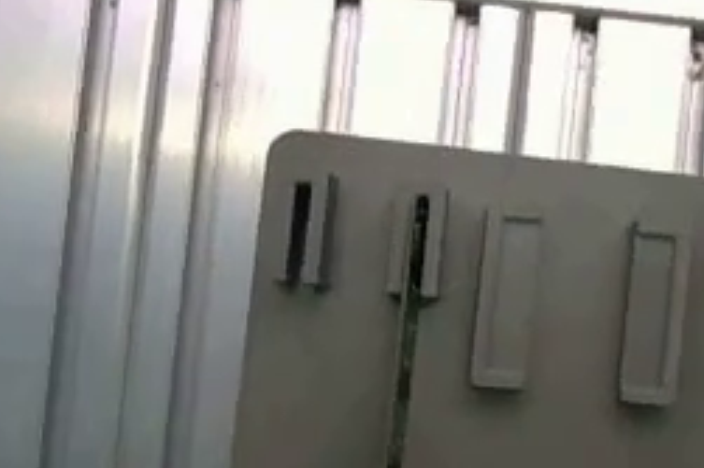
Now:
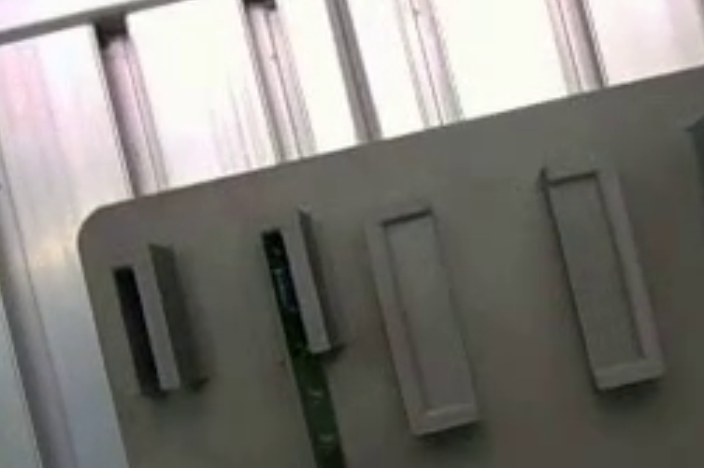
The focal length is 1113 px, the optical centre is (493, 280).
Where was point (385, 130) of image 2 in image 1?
[527, 148]
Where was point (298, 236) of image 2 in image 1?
[441, 206]
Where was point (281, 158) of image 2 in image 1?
[442, 141]
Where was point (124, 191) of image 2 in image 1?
[314, 123]
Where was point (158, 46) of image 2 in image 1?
[379, 23]
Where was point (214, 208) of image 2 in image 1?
[382, 162]
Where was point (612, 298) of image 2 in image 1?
[654, 335]
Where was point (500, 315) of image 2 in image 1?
[565, 318]
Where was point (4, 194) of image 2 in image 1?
[223, 93]
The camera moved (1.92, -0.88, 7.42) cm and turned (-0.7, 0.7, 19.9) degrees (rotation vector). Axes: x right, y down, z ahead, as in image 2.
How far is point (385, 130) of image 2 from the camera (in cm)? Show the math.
Match in image 1: (527, 148)
Lens distortion: small
With the camera's turn undone = (527, 148) rotated by (0.7, -0.7, -19.9) degrees = (464, 133)
Parallax in x = 464 - 385 = 79 px
Pixels from centre = 464 - 493 = -29 px
Depth = (focal length * move right - pixels from centre * move ahead) / parallax = (1113 * 1.92 - (-29) * 7.42) / 79 = (2136.96 - (-215.18)) / 79 = 2352.14 / 79 = 29.8 cm
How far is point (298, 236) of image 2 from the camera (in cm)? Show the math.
Match in image 1: (441, 206)
Lens distortion: small
With the camera's turn undone = (441, 206) rotated by (0.7, -0.7, -19.9) degrees = (403, 217)
Parallax in x = 403 - 298 = 105 px
Pixels from centre = 403 - 493 = -90 px
Depth = (focal length * move right - pixels from centre * move ahead) / parallax = (1113 * 1.92 - (-90) * 7.42) / 105 = (2136.96 - (-667.8)) / 105 = 2804.76 / 105 = 26.7 cm
